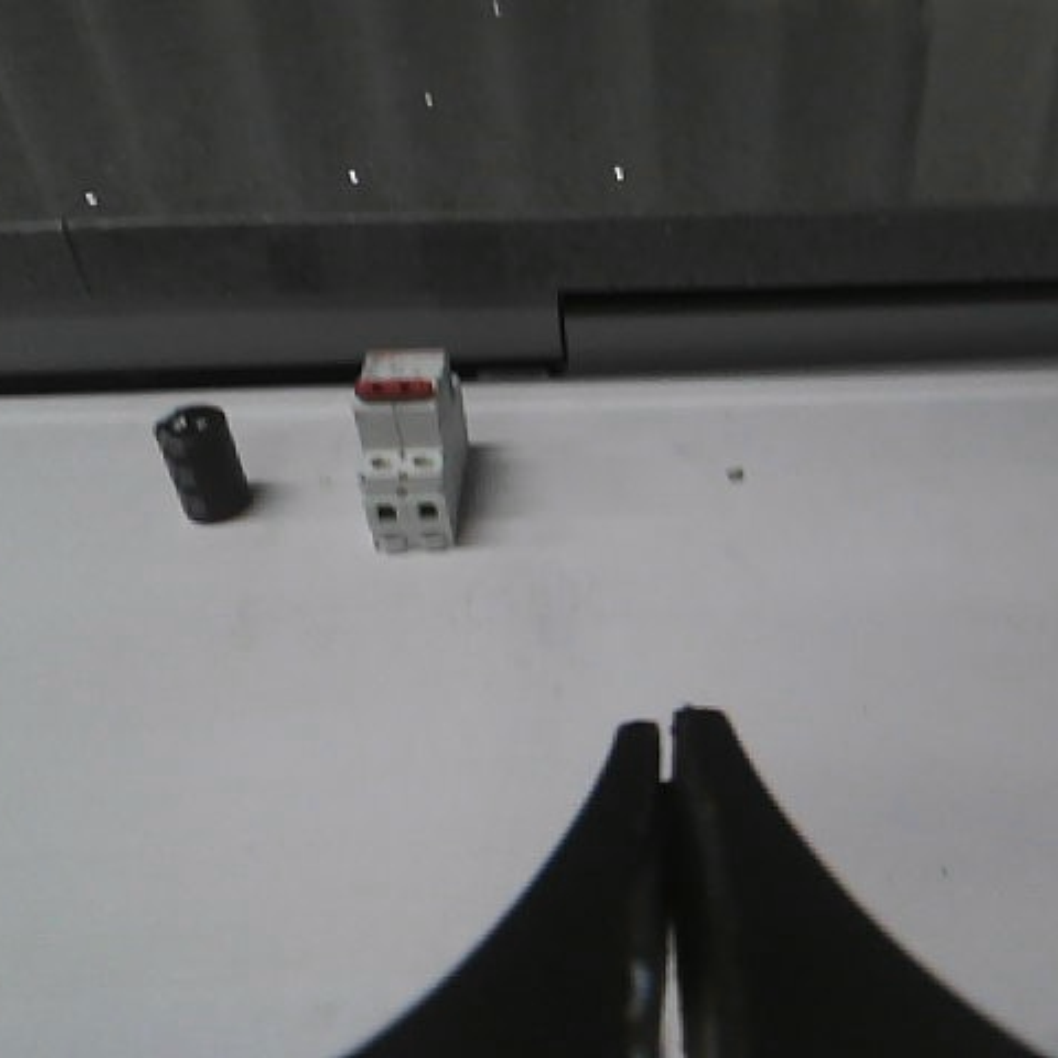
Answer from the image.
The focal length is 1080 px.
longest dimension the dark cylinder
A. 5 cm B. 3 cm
A. 5 cm
